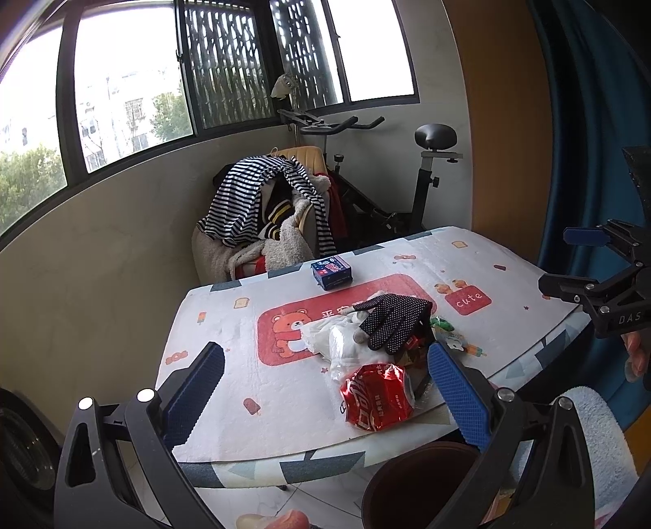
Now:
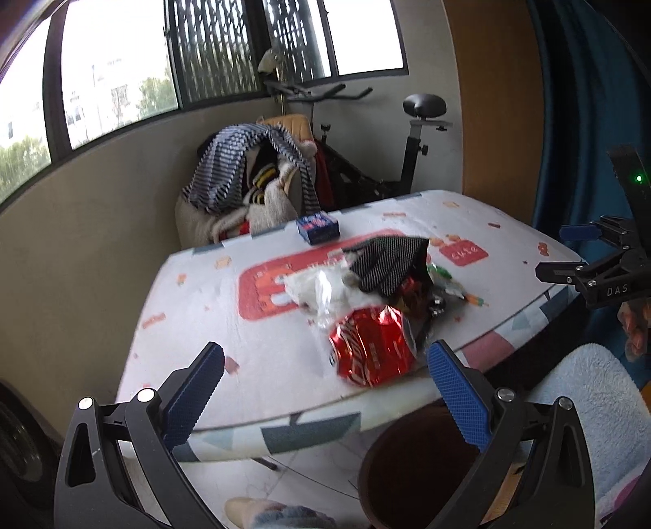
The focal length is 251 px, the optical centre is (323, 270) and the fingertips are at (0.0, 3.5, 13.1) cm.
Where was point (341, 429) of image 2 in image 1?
[349, 464]
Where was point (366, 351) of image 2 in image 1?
[372, 402]
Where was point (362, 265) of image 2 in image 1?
[371, 324]
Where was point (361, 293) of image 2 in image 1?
[370, 350]
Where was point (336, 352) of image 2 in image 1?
[345, 403]
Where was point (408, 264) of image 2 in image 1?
[413, 323]
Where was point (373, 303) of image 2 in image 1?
[380, 360]
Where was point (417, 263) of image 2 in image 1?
[421, 320]
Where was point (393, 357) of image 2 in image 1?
[395, 407]
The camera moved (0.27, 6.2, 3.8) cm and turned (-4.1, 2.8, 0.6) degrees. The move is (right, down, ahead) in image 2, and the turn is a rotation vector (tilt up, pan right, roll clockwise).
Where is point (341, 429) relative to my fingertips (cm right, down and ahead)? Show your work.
Match in image 1: (349, 464)
Lens distortion: too large to triangulate
Depth by eye: about 24.4 cm
Right of the camera: about 2.0 cm
Down from the camera: about 18.0 cm
From the fingertips = (right, down, depth) - fingertips = (2.0, 18.0, 24.4) - (0.0, 3.5, 13.1) = (2.0, 14.5, 11.3) cm
If I closed now, would that point be between the fingertips? no
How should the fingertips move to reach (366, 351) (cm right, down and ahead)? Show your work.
Match in image 1: (372, 402)
Lens distortion: too large to triangulate
Depth by eye: about 28.7 cm
Right of the camera: about 5.2 cm
Down from the camera: about 9.7 cm
From the fingertips = (right, down, depth) - fingertips = (5.2, 9.7, 28.7) - (0.0, 3.5, 13.1) = (5.2, 6.2, 15.6) cm
If I closed now, would that point be between the fingertips? no
